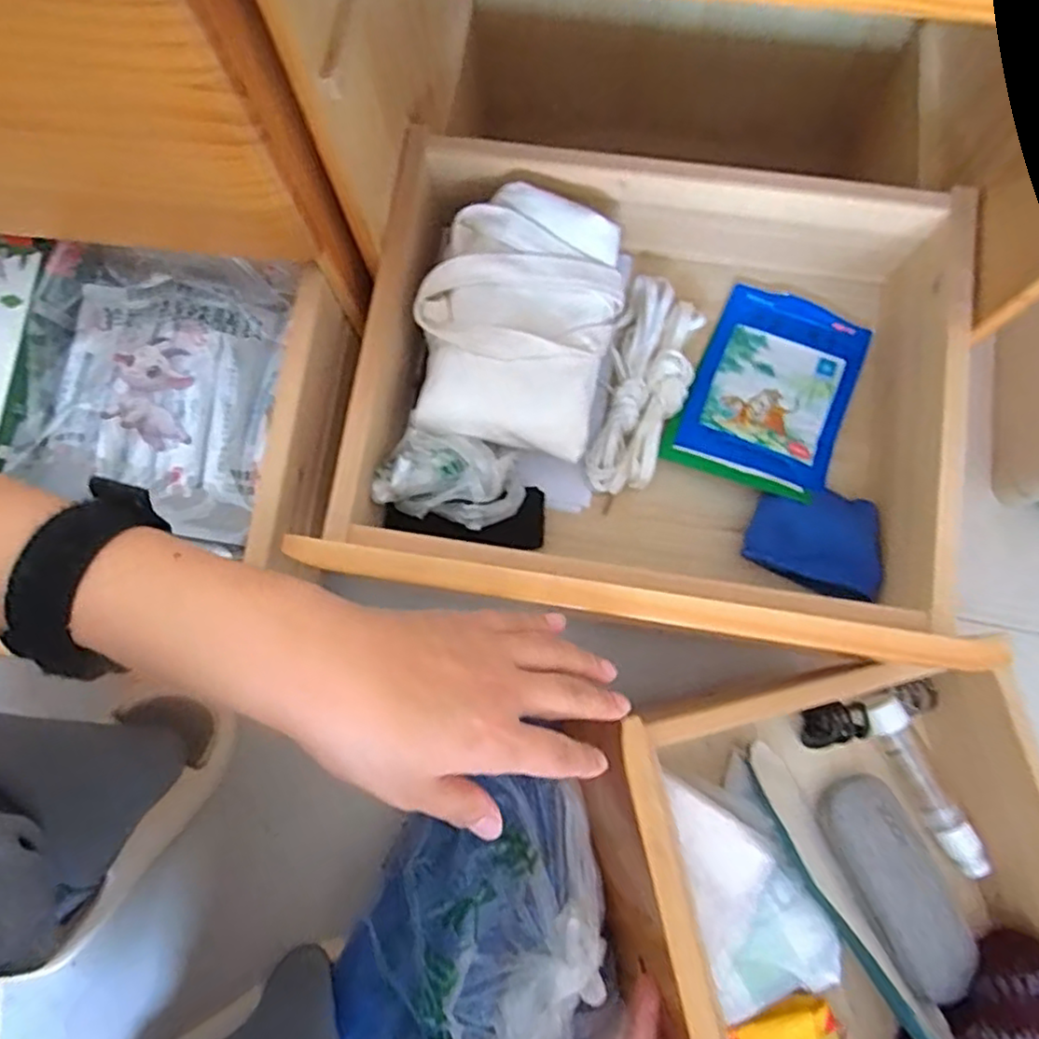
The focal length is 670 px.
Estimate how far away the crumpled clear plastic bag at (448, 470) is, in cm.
44.3
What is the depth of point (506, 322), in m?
0.438
